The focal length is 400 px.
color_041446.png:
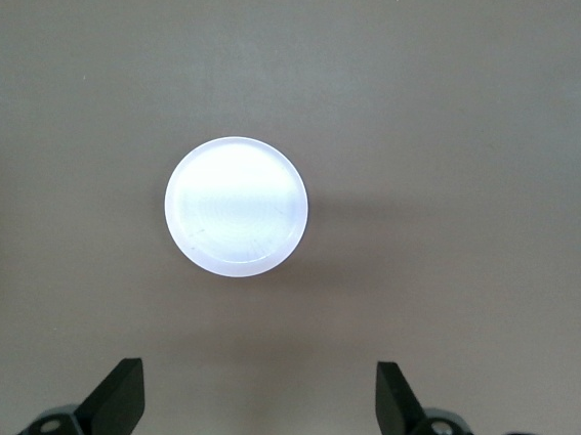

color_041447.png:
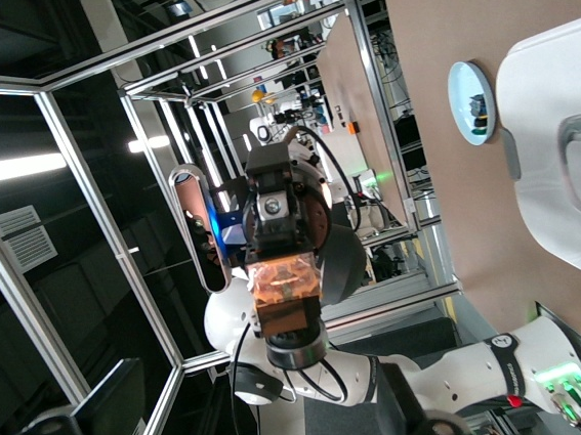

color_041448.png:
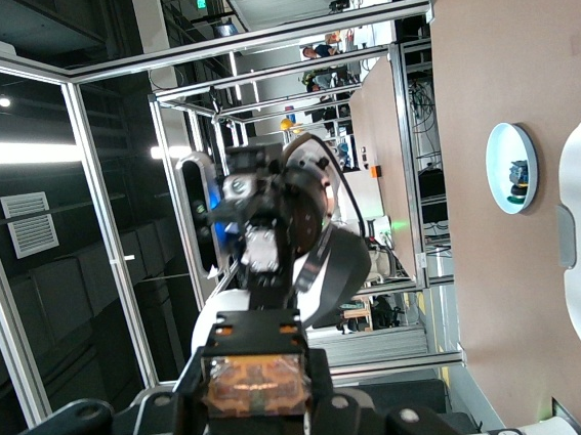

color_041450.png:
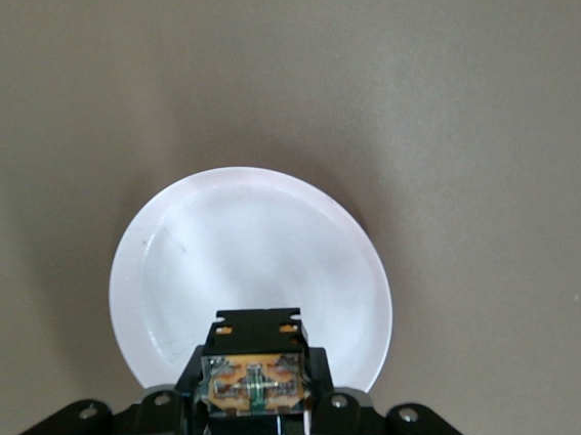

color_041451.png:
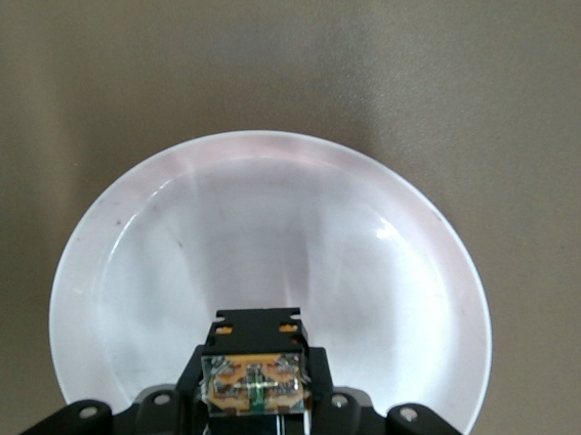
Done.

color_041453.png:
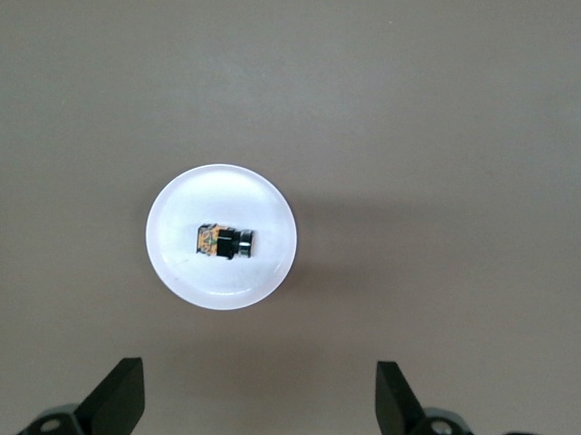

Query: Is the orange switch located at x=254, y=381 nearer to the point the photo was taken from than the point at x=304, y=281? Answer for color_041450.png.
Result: yes
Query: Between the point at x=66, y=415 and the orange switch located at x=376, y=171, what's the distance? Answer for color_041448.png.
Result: 104.8 inches
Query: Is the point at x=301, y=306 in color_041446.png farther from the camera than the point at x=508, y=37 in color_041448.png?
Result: no
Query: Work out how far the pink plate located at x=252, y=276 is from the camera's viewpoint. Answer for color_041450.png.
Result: 10.2 inches
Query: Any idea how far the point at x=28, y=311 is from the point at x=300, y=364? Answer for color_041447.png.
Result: 37.8 inches
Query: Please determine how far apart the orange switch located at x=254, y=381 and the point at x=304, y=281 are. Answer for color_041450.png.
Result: 4.8 inches
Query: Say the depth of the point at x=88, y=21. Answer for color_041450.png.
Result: 10.2 inches
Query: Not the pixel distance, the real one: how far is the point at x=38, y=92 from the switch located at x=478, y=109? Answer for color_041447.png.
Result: 52.4 inches
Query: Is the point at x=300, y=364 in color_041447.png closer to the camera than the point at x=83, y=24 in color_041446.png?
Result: yes
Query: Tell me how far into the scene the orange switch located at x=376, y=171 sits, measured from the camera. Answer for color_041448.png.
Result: 105.0 inches
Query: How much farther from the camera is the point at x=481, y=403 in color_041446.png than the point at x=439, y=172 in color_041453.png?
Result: 4.2 inches
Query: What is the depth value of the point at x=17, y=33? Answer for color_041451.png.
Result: 6.4 inches
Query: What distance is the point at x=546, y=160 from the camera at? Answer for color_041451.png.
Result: 6.2 inches
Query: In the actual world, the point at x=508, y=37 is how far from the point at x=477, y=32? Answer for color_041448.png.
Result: 5.9 inches
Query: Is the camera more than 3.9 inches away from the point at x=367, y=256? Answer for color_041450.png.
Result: yes
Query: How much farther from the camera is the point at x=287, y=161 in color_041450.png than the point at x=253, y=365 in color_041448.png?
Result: 4.7 inches
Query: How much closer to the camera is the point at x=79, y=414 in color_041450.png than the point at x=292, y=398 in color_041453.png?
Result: 17.4 inches
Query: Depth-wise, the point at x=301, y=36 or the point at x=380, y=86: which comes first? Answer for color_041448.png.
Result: the point at x=301, y=36
